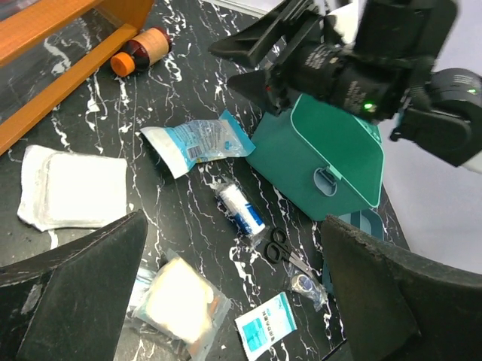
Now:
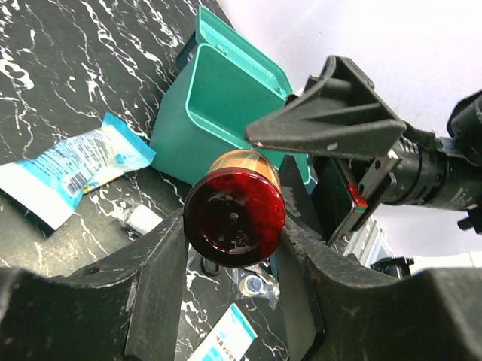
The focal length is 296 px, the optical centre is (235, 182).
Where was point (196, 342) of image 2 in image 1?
[247, 308]
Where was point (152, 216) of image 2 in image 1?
[240, 195]
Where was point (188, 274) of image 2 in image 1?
[253, 253]
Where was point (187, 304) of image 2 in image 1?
[247, 275]
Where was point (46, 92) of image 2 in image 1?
[188, 86]
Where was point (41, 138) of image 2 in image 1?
[178, 116]
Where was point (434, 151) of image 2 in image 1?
moved
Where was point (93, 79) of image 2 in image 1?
[220, 85]
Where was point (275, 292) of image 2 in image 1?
[321, 299]
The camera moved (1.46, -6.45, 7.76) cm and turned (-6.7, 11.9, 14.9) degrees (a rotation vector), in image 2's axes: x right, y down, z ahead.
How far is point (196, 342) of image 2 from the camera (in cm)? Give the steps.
Match in image 1: (247, 308)
Lens distortion: small
Without the rotation = (247, 308) rotated by (6.7, -11.9, -14.9) degrees = (213, 270)
Shift in y = 270 - 342 = -72 px
Pixels from centre = 270 - 182 = 88 px
Depth = (focal length * move down - pixels from centre * move ahead) / shift = (296 * (-6.45) - 88 * 7.76) / (-72) = (-1909.2 - 682.88) / (-72) = -2592.08 / (-72) = 36.0 cm
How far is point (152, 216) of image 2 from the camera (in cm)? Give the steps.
Match in image 1: (240, 195)
Lens distortion: small
Without the rotation = (240, 195) rotated by (6.7, -11.9, -14.9) degrees = (177, 167)
Shift in y = 167 - 216 = -49 px
Pixels from centre = 167 - 182 = -15 px
Depth = (focal length * move down - pixels from centre * move ahead) / shift = (296 * (-6.45) - (-15) * 7.76) / (-49) = (-1909.2 - (-116.4)) / (-49) = -1792.8 / (-49) = 36.6 cm
